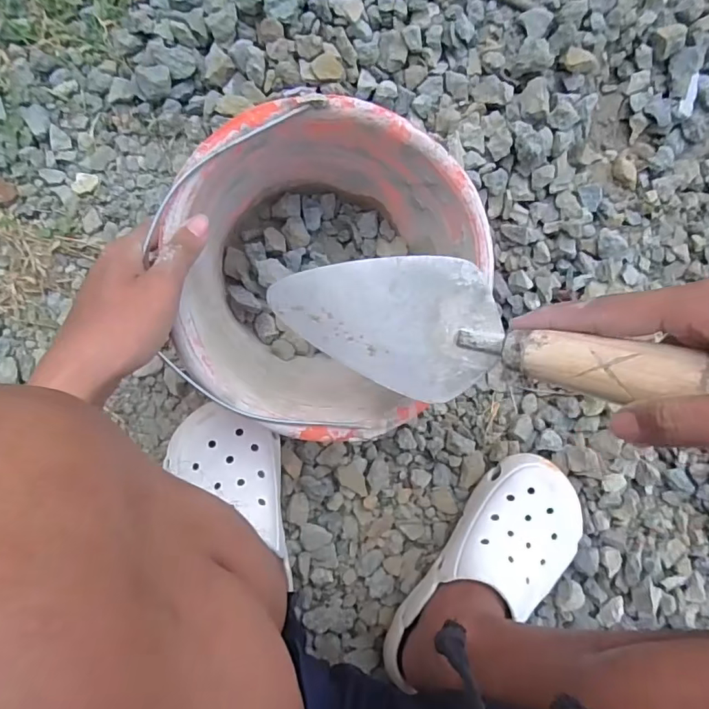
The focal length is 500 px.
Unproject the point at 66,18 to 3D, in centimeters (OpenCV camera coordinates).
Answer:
(-28.9, -33.8, 50.5)

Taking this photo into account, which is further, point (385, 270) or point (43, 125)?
point (43, 125)

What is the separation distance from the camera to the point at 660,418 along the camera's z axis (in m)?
0.196

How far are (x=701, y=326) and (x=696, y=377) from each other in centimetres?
2.1

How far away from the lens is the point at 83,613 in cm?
9.1

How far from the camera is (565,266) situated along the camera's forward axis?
53.0cm

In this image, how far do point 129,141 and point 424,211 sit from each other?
0.315 m

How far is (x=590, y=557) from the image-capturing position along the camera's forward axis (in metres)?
0.521

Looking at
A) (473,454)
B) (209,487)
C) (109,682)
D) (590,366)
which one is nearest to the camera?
(109,682)

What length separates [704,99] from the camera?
0.543 meters

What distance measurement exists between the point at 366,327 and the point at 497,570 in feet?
0.910

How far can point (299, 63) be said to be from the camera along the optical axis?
48.9cm

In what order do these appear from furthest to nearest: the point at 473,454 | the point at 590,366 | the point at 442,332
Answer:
1. the point at 473,454
2. the point at 442,332
3. the point at 590,366

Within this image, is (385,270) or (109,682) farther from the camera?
(385,270)

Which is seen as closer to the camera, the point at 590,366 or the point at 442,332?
the point at 590,366

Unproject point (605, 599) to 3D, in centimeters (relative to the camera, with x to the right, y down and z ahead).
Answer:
(26.4, 25.8, 52.7)

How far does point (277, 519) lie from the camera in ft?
1.546

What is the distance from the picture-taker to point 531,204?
1.659ft

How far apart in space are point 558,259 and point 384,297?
28.7cm

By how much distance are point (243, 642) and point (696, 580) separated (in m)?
0.575

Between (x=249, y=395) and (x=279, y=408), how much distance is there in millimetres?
29

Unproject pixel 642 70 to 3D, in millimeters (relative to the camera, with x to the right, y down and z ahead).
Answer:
(300, -296, 523)

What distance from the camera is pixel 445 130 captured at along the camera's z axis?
0.505m
